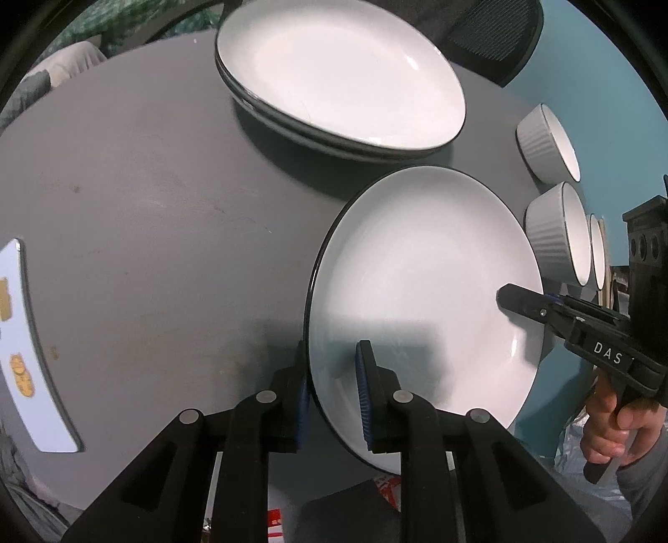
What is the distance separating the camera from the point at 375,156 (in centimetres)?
11.5

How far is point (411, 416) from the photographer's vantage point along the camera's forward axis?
0.212 feet

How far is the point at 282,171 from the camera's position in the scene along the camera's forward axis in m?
0.128

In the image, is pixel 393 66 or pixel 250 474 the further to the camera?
pixel 393 66

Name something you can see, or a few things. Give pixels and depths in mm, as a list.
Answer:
- plate [421,287]: 136 mm

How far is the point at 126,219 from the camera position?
3.93 inches

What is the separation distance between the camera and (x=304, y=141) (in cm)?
10.9

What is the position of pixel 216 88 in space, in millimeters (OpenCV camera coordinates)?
(-74, -121, 116)

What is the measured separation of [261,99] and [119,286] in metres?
0.113

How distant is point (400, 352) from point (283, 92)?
160 millimetres

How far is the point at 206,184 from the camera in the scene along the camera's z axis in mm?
115

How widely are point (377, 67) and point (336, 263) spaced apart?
0.505ft

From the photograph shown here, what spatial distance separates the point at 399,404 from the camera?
0.071 m

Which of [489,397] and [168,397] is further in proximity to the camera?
[489,397]

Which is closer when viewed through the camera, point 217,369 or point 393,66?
point 217,369

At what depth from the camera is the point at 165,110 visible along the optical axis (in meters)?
0.105

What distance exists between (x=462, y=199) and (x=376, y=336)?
9.4 cm

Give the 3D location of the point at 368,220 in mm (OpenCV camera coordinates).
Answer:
(16, -29, 118)
